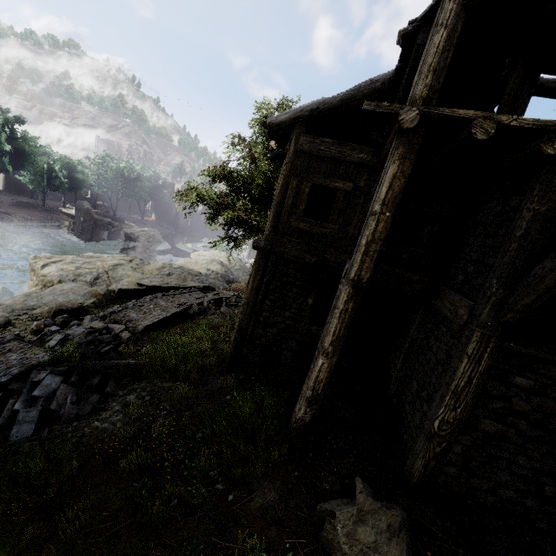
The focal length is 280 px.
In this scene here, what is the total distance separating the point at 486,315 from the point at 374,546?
372 cm

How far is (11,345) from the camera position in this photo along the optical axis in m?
8.02

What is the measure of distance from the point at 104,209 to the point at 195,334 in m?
64.8

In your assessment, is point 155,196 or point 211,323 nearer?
point 211,323

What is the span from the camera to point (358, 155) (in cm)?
693

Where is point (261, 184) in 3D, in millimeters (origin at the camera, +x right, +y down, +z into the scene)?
(-1040, -6042, 17984)

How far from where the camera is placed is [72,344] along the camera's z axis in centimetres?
864

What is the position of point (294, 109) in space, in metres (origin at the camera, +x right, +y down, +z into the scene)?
(0.41, -4.31, 7.12)

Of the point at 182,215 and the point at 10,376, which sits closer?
the point at 10,376

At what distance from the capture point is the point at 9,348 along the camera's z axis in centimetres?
788

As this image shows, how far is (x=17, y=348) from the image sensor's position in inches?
314

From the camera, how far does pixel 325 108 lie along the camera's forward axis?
6.88 metres

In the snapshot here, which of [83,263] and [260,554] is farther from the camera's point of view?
[83,263]

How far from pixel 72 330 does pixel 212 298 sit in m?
7.91

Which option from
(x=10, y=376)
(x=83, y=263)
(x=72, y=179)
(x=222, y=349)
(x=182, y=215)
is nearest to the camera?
(x=10, y=376)

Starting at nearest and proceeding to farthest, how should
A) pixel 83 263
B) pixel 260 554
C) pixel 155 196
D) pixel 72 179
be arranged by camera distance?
pixel 260 554
pixel 83 263
pixel 72 179
pixel 155 196

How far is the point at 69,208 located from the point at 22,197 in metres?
9.58

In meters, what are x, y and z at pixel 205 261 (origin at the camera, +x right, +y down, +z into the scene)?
(-7.13, -1.67, 27.33)

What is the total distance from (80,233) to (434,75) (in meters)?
46.9

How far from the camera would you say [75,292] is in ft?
47.2

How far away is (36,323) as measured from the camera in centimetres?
1009

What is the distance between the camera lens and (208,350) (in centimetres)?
996

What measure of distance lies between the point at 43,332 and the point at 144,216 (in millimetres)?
68513
